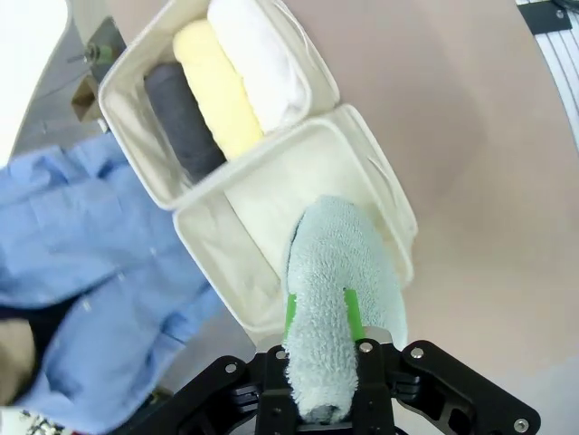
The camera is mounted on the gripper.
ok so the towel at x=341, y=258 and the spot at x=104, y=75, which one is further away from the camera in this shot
The spot at x=104, y=75.
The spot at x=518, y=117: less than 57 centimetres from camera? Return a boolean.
True
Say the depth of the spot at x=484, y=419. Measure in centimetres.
6.5 centimetres.
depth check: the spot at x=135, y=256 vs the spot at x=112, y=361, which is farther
The spot at x=135, y=256.
